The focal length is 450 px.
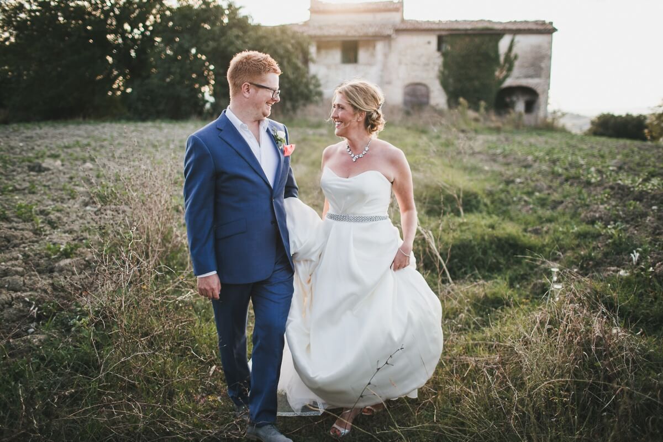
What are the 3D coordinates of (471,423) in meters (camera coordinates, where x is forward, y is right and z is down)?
(2.77, 0.85, 1.24)

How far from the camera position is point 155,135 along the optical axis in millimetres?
12891

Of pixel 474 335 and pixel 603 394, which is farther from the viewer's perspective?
pixel 474 335

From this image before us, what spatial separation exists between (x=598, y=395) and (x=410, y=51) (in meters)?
28.6

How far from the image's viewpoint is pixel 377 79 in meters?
29.0

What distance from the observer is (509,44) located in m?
27.8

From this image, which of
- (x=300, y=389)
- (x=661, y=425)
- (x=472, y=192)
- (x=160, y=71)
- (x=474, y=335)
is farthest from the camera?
(x=160, y=71)

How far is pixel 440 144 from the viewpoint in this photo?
503 inches

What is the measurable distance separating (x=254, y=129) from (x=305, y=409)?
199cm

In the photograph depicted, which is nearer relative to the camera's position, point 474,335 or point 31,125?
point 474,335

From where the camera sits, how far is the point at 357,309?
3041 millimetres

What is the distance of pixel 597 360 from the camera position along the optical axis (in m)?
2.98

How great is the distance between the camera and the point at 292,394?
3.16 metres

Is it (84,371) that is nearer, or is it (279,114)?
(84,371)

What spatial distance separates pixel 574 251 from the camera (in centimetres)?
523

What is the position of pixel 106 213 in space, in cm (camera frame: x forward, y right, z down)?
(488, -242, -8)

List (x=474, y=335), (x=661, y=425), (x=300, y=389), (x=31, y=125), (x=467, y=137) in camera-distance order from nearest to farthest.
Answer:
(x=661, y=425) → (x=300, y=389) → (x=474, y=335) → (x=467, y=137) → (x=31, y=125)

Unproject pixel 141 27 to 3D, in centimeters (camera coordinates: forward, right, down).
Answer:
(2383, -999, -1018)

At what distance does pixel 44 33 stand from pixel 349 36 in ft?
54.1

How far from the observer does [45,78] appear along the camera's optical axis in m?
23.2

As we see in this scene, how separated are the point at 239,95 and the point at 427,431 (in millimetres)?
2452

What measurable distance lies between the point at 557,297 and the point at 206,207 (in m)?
2.81

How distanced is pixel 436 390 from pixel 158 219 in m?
3.06
